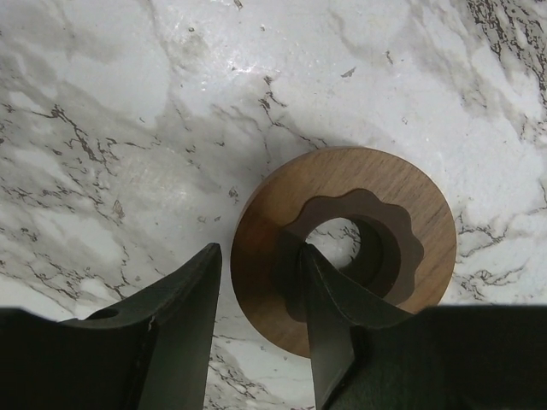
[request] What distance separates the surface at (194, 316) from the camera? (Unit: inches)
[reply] Depth: 3.9 in.
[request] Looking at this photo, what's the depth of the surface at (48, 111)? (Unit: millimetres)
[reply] 143 mm or so.
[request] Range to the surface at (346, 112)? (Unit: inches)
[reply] 6.0 in or so.
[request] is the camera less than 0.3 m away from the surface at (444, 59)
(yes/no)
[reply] yes
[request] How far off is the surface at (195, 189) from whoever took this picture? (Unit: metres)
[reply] Depth: 0.158 m.
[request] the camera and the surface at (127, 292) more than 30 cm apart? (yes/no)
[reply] no
